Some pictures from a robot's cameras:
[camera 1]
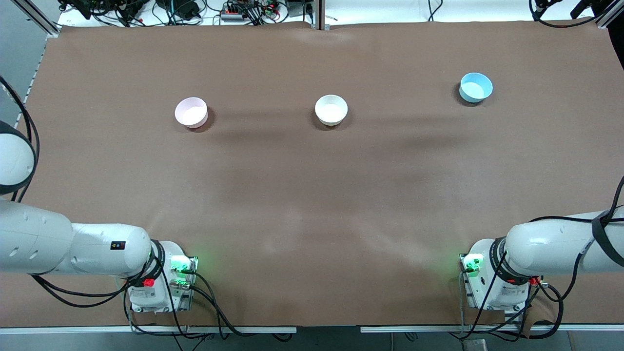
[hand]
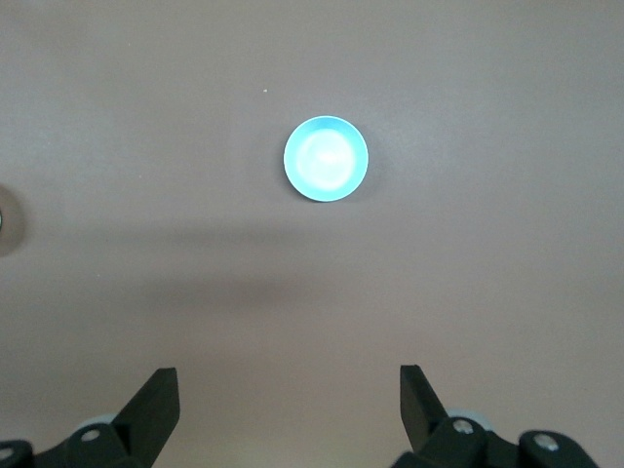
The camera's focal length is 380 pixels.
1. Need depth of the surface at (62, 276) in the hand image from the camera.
24.0 inches
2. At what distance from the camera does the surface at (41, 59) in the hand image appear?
22.0 inches
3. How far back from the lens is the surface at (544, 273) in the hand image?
23.5 inches
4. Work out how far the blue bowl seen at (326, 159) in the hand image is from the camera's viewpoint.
22.5 inches
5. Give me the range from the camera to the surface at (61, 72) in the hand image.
22.1 inches
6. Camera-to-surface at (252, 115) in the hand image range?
22.4 inches
